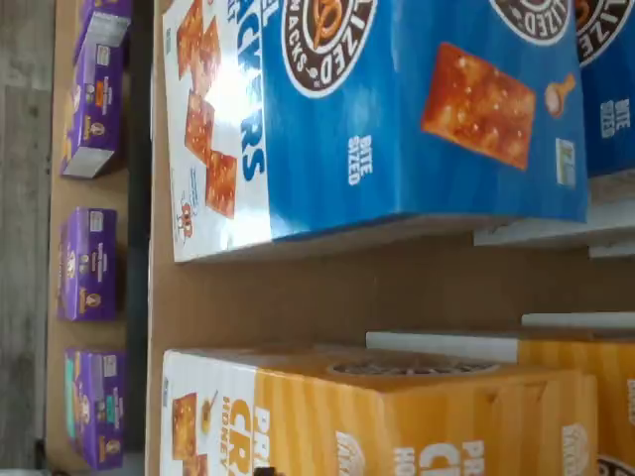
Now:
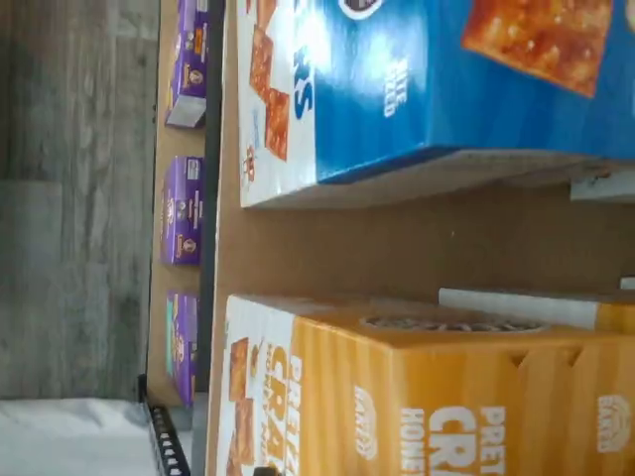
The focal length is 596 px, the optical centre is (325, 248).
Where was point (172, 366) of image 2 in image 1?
[74, 428]
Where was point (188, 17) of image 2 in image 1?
[87, 70]
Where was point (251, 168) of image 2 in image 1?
[188, 224]
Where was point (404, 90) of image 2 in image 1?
[369, 163]
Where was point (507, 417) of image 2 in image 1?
[485, 450]
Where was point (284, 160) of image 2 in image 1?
[231, 218]
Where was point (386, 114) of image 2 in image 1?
[350, 182]
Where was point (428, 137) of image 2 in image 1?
[397, 205]
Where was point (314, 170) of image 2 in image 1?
[268, 228]
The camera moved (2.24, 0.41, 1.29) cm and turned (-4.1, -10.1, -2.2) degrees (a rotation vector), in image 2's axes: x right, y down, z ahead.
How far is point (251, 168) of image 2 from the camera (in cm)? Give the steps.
Match in image 1: (188, 224)
Lens distortion: small
With the camera's turn undone = (188, 224) rotated by (4.1, 10.1, 2.2) degrees = (297, 179)
Disparity in x = 297 − 251 = 46 px
Pixels from centre = 297 − 325 = -28 px
Depth = (focal length × move right − pixels from centre × move ahead) / disparity = (596 × 2.24 − (-28) × 1.29) / 46 = (1335.04 − (-36.12)) / 46 = 1371.16 / 46 = 29.8 cm
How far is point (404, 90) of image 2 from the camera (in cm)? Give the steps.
Match in image 1: (369, 163)
Lens distortion: small
With the camera's turn undone = (369, 163) rotated by (4.1, 10.1, 2.2) degrees = (483, 120)
Disparity in x = 483 − 404 = 79 px
Pixels from centre = 483 − 325 = 158 px
Depth = (focal length × move right − pixels from centre × move ahead) / disparity = (596 × 2.24 − 158 × 1.29) / 79 = (1335.04 − 203.82) / 79 = 1131.22 / 79 = 14.3 cm
